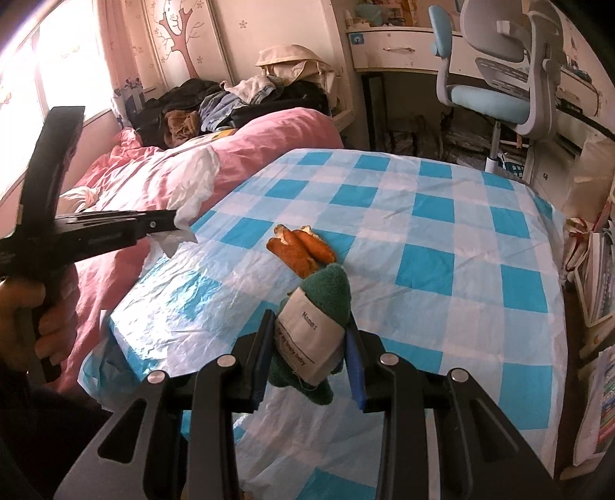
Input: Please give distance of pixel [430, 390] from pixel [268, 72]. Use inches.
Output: 45 in
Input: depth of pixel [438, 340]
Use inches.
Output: 6 in
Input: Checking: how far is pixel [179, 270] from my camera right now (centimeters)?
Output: 27 cm
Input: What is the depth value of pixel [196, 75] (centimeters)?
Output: 99 cm
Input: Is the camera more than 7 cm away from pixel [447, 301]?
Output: yep
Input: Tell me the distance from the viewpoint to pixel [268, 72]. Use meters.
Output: 0.79 m
